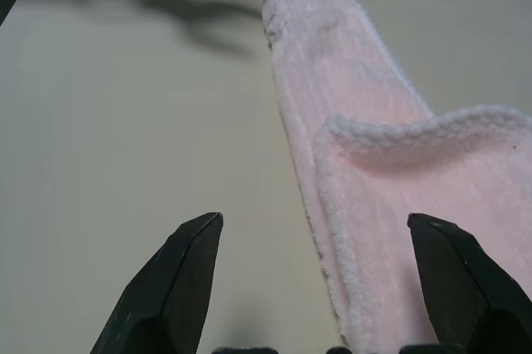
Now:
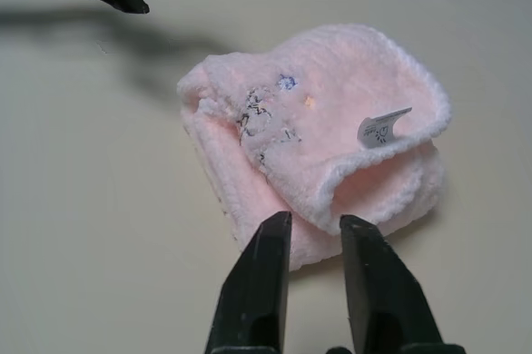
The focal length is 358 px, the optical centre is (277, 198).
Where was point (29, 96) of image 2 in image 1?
[95, 84]
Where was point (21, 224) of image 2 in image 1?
[71, 222]
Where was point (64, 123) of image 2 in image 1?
[126, 117]
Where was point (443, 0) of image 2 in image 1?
[531, 28]
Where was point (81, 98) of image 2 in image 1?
[147, 92]
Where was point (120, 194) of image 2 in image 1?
[178, 201]
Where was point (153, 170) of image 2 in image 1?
[216, 178]
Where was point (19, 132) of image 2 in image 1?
[81, 120]
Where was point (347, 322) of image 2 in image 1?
out of view
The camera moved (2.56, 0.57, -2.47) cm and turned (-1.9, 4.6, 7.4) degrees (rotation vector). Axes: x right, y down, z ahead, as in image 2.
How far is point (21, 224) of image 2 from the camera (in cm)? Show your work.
Match in image 1: (71, 222)
Lens distortion: small
Corrected for the turn = (71, 222) rotated by (1.9, -4.6, -7.4) degrees = (36, 241)
Shift in y = 241 - 224 = 17 px
Pixels from centre = 241 - 198 = 43 px
Depth = (focal length * move down - pixels from centre * move ahead) / shift = (358 * 0.57 - 43 * (-2.47)) / 17 = (204.06 - (-106.21)) / 17 = 310.27 / 17 = 18.3 cm
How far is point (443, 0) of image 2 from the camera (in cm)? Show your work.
Match in image 1: (531, 28)
Lens distortion: small
Corrected for the turn = (531, 28) rotated by (1.9, -4.6, -7.4) degrees = (471, -7)
Shift in x = 471 - 443 = 28 px
Pixels from centre = 471 - 277 = 194 px
Depth = (focal length * move right - pixels from centre * move ahead) / shift = (358 * 2.56 - 194 * (-2.47)) / 28 = (916.48 - (-479.18)) / 28 = 1395.66 / 28 = 49.8 cm
